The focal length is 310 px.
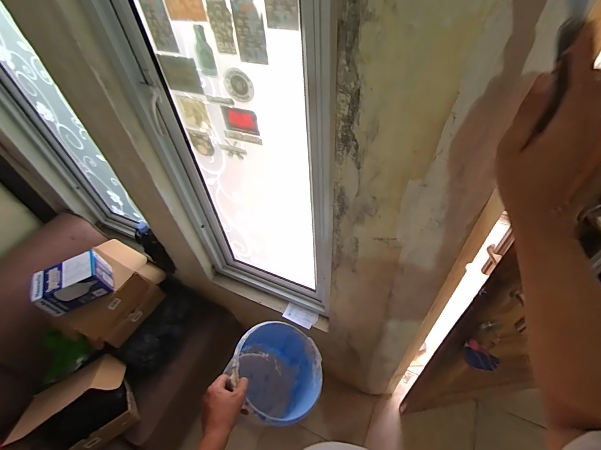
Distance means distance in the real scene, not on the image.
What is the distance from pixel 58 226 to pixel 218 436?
48.95 inches

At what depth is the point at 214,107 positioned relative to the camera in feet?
2.195

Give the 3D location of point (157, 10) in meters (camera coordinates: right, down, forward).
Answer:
(-0.261, -0.392, 0.563)

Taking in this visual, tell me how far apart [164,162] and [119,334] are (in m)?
0.821

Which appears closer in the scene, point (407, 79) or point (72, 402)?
point (407, 79)

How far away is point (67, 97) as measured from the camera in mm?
741

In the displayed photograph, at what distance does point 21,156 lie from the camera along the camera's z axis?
4.055ft

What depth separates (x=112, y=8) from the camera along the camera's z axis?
572 mm

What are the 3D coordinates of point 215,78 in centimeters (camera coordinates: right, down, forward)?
(-17.0, -29.3, 61.3)

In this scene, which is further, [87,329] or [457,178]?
[87,329]

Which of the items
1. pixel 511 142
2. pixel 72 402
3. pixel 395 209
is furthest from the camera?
pixel 72 402

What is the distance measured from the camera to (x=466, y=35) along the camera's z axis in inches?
12.58

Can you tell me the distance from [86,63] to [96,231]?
1.016 m

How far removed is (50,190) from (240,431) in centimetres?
138.2

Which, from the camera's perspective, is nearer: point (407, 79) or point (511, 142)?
point (511, 142)

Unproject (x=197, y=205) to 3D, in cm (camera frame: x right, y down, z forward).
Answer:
(-32.6, -6.3, 97.4)

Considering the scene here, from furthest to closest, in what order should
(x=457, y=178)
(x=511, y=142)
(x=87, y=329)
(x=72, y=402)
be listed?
1. (x=87, y=329)
2. (x=72, y=402)
3. (x=457, y=178)
4. (x=511, y=142)

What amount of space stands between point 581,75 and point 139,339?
1.485 m

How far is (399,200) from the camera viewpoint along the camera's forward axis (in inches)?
19.96

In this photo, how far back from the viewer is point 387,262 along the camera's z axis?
0.632 meters

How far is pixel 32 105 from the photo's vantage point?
41.97 inches

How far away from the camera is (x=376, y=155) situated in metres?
0.468

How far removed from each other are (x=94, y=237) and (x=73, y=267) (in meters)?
0.327
